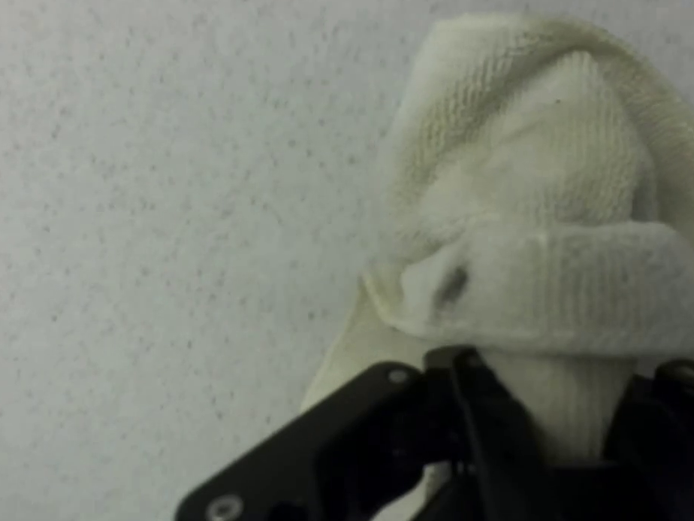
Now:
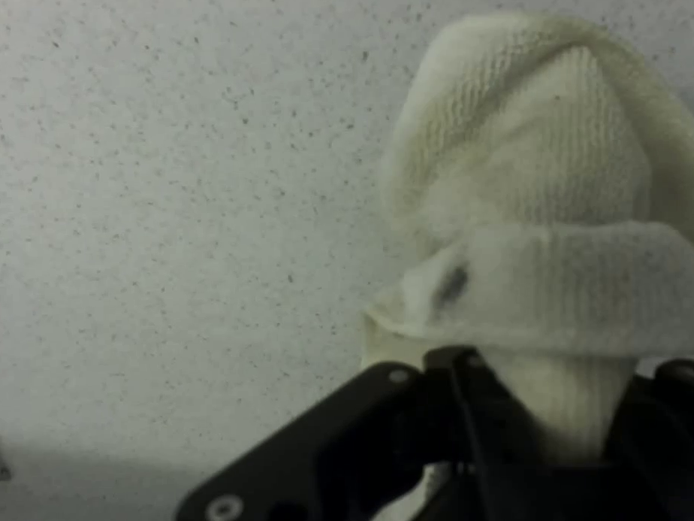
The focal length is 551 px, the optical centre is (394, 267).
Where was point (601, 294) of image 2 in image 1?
moved
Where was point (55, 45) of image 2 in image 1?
[55, 319]
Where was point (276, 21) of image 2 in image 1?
[268, 349]
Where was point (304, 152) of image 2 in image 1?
hidden
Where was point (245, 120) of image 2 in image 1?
[219, 417]
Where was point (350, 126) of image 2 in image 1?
hidden
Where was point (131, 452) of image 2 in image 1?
out of view
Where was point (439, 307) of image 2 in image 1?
moved
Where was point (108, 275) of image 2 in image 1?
[45, 511]
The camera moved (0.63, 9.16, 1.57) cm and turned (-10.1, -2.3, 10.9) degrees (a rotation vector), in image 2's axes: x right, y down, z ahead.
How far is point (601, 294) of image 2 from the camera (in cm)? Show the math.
In image 1: it moved, so can't triangulate
Depth by eye ≈ 11.9 cm
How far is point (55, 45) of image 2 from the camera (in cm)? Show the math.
In image 1: (55, 319)
Lens distortion: small
With the camera's turn undone = (55, 319) rotated by (10.1, 2.3, -10.9) degrees = (94, 281)
Disparity in y = 281 − 45 = 236 px
Pixels from centre = 281 − 267 = 14 px
Depth = (focal length × move down − pixels from centre × move ahead) / disparity = (551 × 9.16 − 14 × 1.57) / 236 = (5047.16 − 21.98) / 236 = 5025.18 / 236 = 21.3 cm
